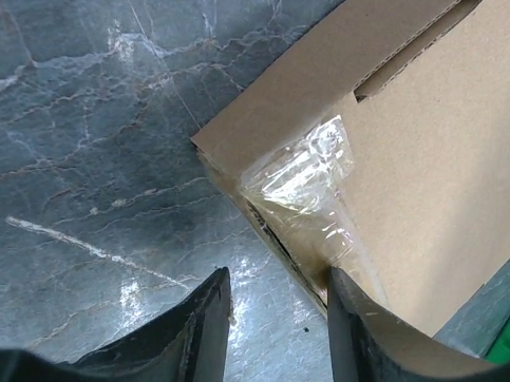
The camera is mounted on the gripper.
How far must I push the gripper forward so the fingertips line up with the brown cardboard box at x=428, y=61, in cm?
about 3.0 centimetres
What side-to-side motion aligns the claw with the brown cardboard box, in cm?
right: 4.4 centimetres
